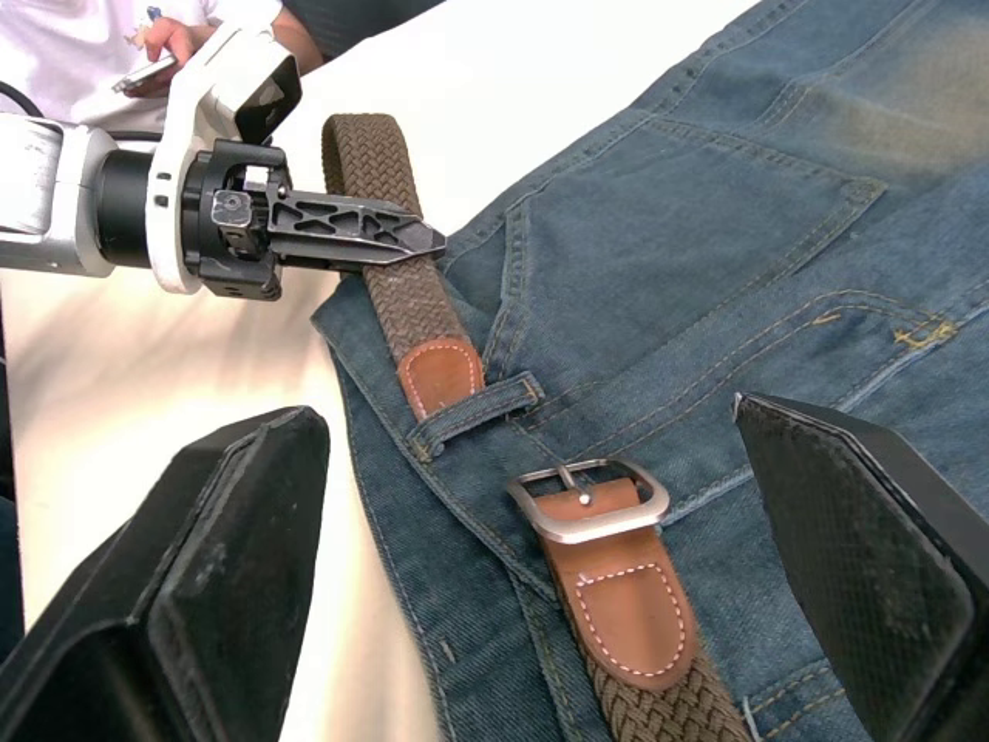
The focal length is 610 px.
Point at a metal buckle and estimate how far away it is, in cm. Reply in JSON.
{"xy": [598, 526], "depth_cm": 17.2}
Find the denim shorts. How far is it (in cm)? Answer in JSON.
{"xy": [770, 228], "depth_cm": 28.9}
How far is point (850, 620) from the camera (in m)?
0.072
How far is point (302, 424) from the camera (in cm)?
8.9
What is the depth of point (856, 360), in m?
0.213
